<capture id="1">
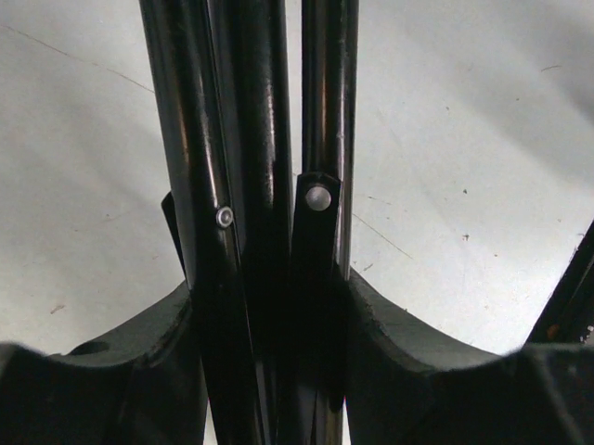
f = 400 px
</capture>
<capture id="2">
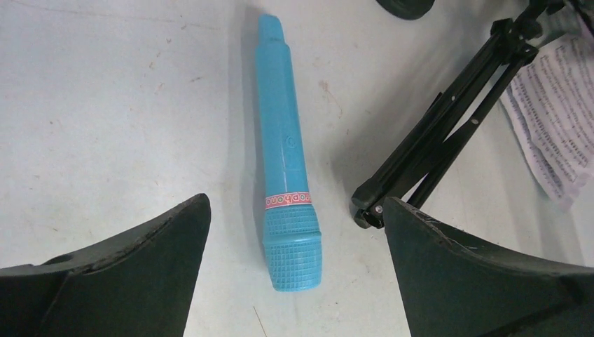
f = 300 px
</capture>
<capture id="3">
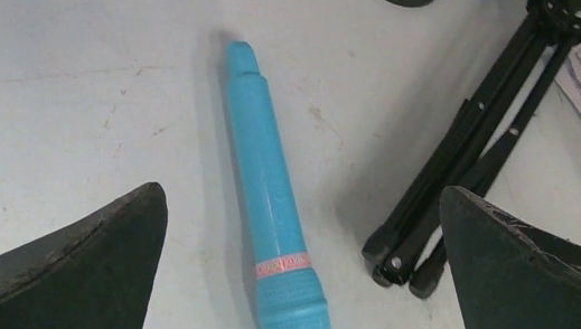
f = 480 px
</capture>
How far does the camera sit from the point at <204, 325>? 31.4 cm.
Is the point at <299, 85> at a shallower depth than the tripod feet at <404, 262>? No.
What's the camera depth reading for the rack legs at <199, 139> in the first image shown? 8.9 cm.
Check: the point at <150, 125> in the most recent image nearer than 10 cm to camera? No.
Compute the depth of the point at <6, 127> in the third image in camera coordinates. 31.0 cm.
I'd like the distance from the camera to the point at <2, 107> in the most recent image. 31.3 cm.
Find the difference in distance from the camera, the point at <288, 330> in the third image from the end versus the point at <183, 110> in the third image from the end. 2.1 cm.
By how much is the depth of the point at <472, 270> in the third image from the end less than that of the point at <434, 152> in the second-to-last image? 4.5 cm.
